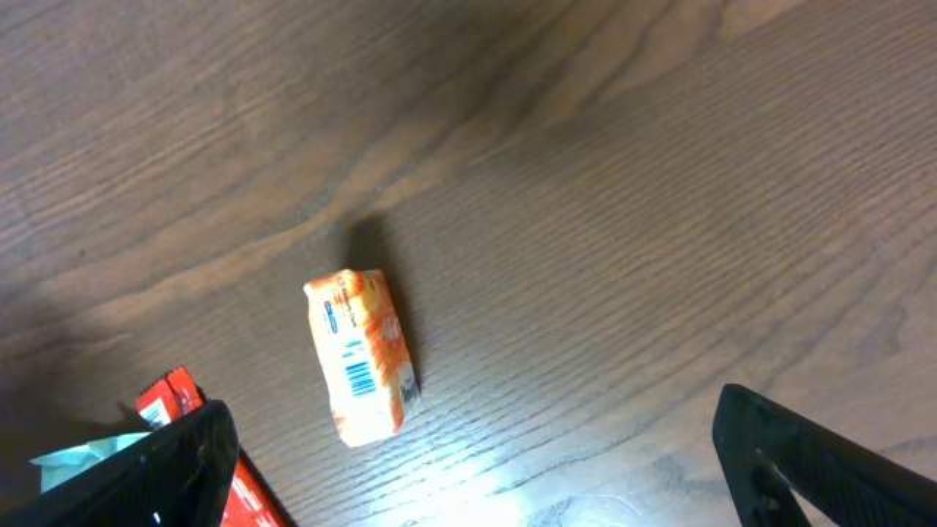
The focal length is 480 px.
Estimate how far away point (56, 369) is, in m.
0.274
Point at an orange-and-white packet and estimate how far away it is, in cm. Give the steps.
Pixel: (362, 352)
Opposite edges: (342, 271), (384, 438)
Size in the image = √((384 - 342)² + (438 - 271)²) = 172 px
Physical size ≈ 7.5 cm
Distance = focal length · physical size / size in the image = 480 · 7.5 / 172 = 20.9 cm
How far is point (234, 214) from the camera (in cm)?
26.7
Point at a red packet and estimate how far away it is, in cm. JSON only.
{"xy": [170, 400], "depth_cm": 26.7}
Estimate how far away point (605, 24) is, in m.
0.252
